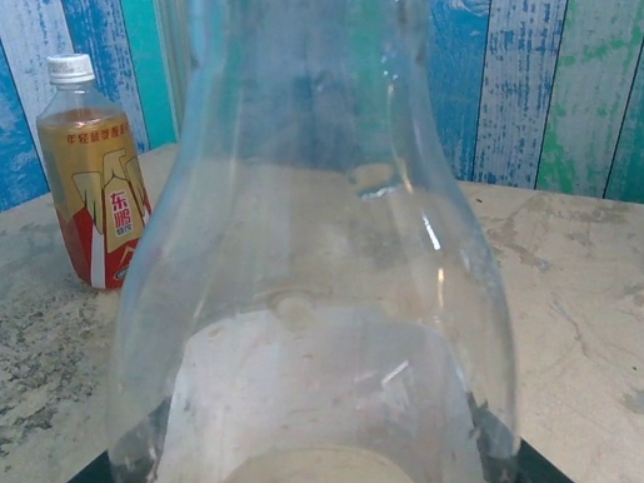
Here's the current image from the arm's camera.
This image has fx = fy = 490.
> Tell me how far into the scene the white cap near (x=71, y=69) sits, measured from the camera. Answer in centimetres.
34.9 cm
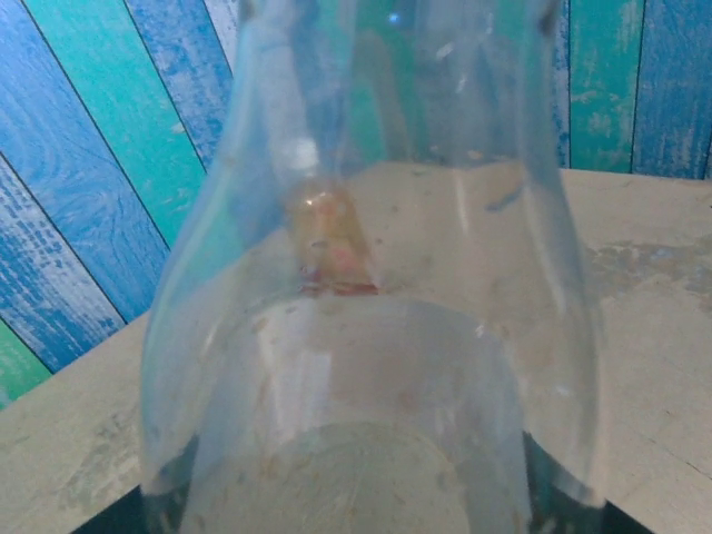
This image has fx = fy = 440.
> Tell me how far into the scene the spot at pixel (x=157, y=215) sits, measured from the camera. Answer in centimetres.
55.8 cm
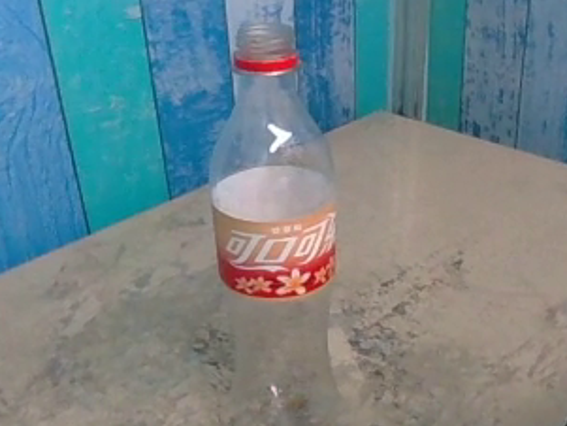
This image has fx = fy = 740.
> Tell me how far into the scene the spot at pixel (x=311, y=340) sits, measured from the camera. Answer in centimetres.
39.6 cm
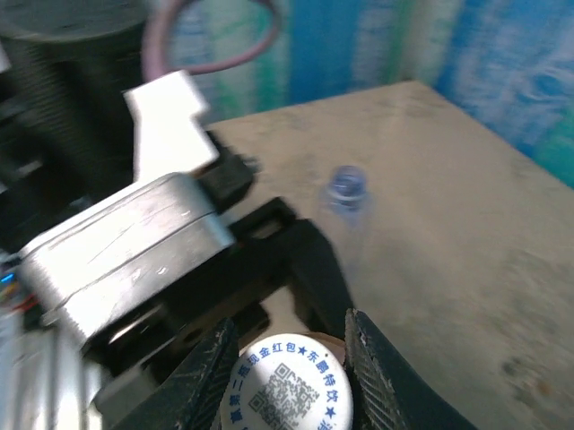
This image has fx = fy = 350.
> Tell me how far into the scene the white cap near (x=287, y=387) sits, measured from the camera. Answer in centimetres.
6.3 cm
